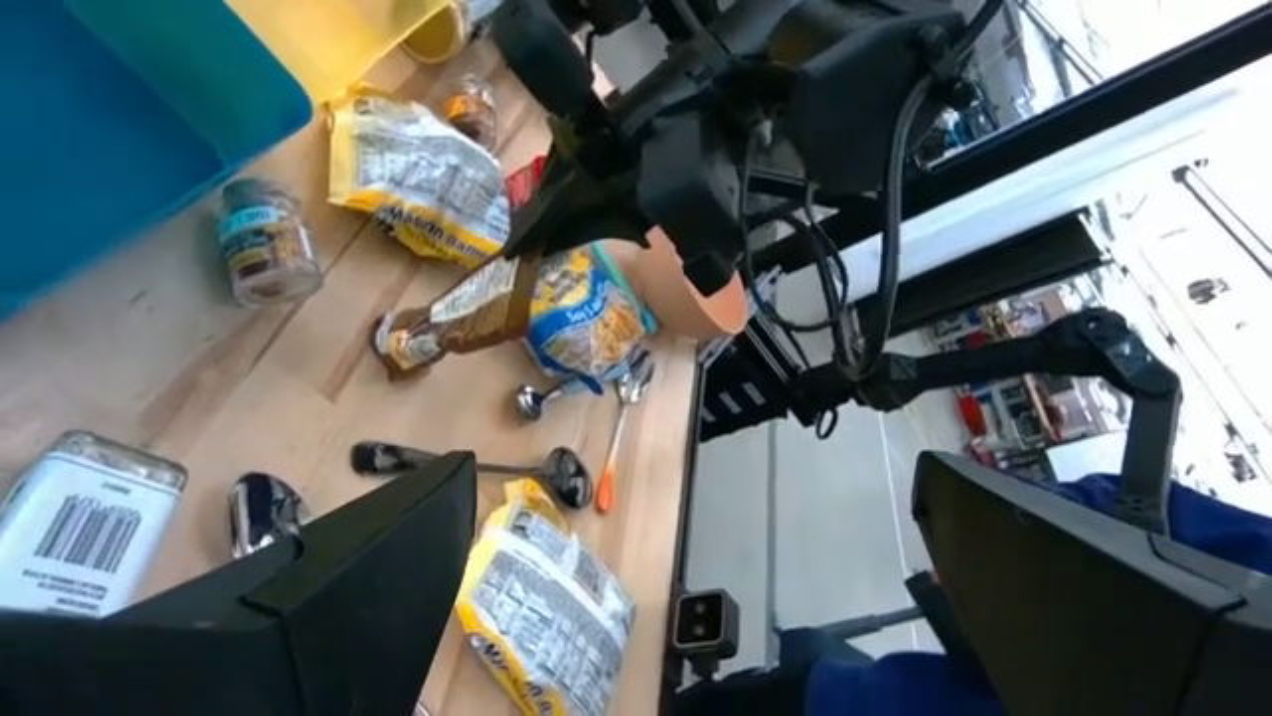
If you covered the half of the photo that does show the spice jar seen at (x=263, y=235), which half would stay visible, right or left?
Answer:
right
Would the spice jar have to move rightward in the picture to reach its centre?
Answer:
yes
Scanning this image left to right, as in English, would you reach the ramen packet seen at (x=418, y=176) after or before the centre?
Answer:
before
